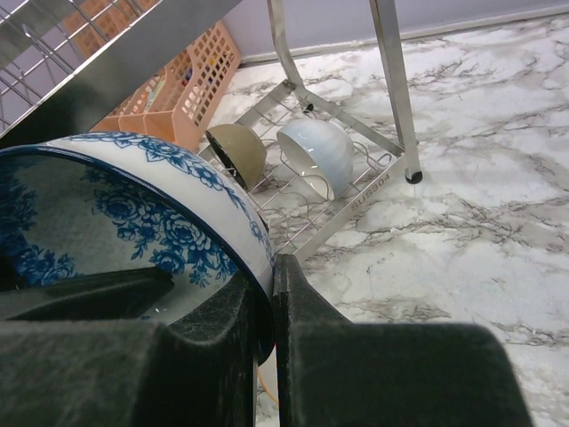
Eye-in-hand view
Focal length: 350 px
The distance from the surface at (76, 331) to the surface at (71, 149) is 8.1 cm.
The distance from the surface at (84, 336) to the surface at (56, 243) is 15.0 cm.
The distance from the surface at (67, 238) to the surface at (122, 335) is 15.2 cm.
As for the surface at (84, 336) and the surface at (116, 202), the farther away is the surface at (116, 202).
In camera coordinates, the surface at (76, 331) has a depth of 3.4 cm.
